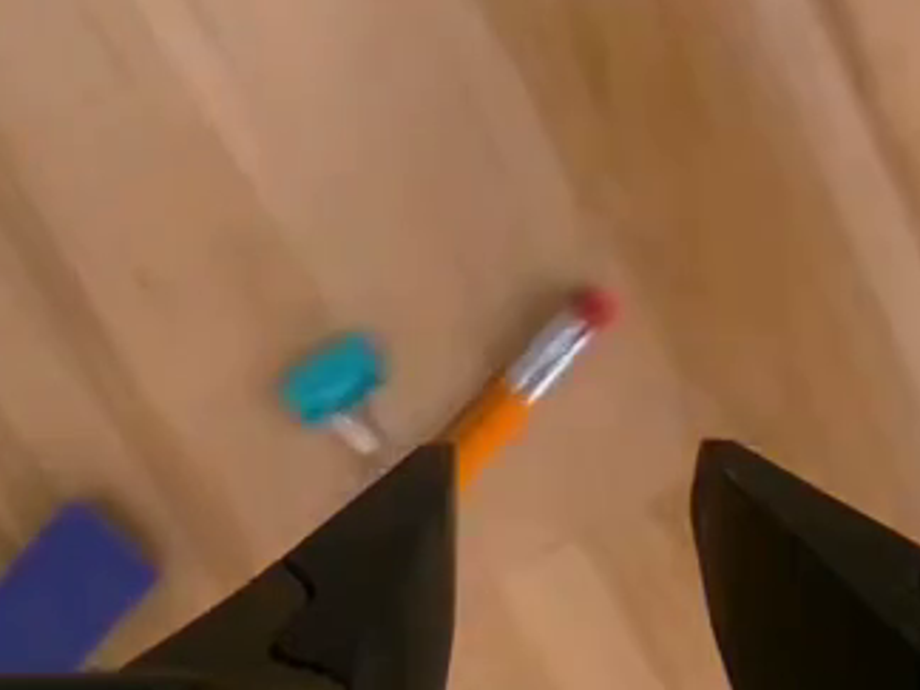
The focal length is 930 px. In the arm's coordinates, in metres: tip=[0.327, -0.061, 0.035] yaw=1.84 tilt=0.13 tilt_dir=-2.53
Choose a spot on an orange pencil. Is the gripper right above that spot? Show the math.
Orange pencil: at (540, 364)
Spot straight below the gripper: (578, 375)
Gap right in the picture ≈ -0.006 m
Gap up in the picture ≈ 0.002 m
Picture right, in the arm's axes = (cos(yaw), sin(yaw)) = (cos(1.84), sin(1.84)) = (-0.266, 0.964)
Picture up, in the arm's axes = (-sin(yaw), cos(yaw)) = (-0.964, -0.266)
Move = gap right × picture right + gap up × picture up = -0.006 × (-0.266, 0.964) + 0.002 × (-0.964, -0.266) = (0.000, -0.006) m
Target = tip + move = (0.327, -0.061) + (0.000, -0.006) = (0.327, -0.067) m
Distance to move = √(0.000² + (-0.006)²) = 0.006 m
Lined up (within 0.02 m)? 0.006 < 0.02, so yes
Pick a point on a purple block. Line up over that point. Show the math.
Purple block: at (41, 592)
Spot straight below the gripper: (578, 375)
Gap right in the picture ≈ -0.089 m
Gap up in the picture ≈ -0.038 m
Picture right, in the arm's axes = (cos(yaw), sin(yaw)) = (cos(1.84), sin(1.84)) = (-0.266, 0.964)
Picture up, in the arm's axes = (-sin(yaw), cos(yaw)) = (-0.964, -0.266)
Move = gap right × picture right + gap up × picture up = -0.089 × (-0.266, 0.964) + (-0.038) × (-0.964, -0.266) = (0.060, -0.076) m
Target = tip + move = (0.327, -0.061) + (0.060, -0.076) = (0.387, -0.137) m
Distance to move = √(0.060² + (-0.076)²) = 0.097 m
Already lined up (within 0.02 m)? 0.097 ≥ 0.02, so no
